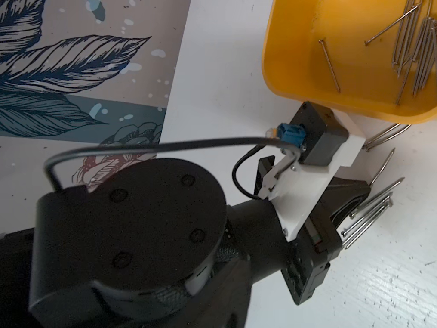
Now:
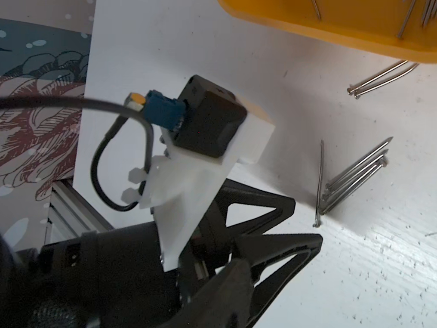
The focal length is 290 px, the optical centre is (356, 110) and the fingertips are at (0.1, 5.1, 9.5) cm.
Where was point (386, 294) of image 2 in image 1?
[396, 321]
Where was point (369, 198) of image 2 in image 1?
[379, 234]
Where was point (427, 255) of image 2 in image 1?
[427, 283]
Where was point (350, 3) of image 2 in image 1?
[361, 80]
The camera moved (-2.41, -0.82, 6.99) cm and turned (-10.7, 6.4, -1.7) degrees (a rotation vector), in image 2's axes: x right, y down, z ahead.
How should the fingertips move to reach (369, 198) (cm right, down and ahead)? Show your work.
Match in image 1: (379, 234)
Lens distortion: small
Without the rotation = (379, 234) rotated by (10.7, -6.4, 1.7) degrees = (343, 174)
Parallax in x = 343 - 369 = -26 px
Pixels from centre = 343 - 356 = -13 px
Depth = (focal length × move right - pixels from centre × move ahead) / parallax = (290 × (-2.41) - (-13) × 6.99) / (-26) = (-698.9 - (-90.87)) / (-26) = -608.03 / (-26) = 23.4 cm
Right of the camera ≈ 1.0 cm
Down from the camera ≈ 6.6 cm
Offset = (right, down, depth) - fingertips = (1.0, 6.6, 23.4) - (0.1, 5.1, 9.5) = (0.9, 1.5, 13.9) cm
Between the fingers? no
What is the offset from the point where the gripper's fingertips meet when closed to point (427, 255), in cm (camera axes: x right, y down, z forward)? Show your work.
Match in image 1: (427, 283)
Lens distortion: small
Without the rotation = (427, 283) rotated by (10.7, -6.4, 1.7) degrees = (385, 215)
Parallax in x = 385 - 427 = -42 px
Pixels from centre = 385 - 356 = 29 px
Depth = (focal length × move right - pixels from centre × move ahead) / parallax = (290 × (-2.41) - 29 × 6.99) / (-42) = (-698.9 - 202.71) / (-42) = -901.61 / (-42) = 21.5 cm
Right of the camera ≈ 5.3 cm
Down from the camera ≈ 10.1 cm
Offset = (right, down, depth) - fingertips = (5.3, 10.1, 21.5) - (0.1, 5.1, 9.5) = (5.2, 5.0, 12.0) cm
Between the fingers? no
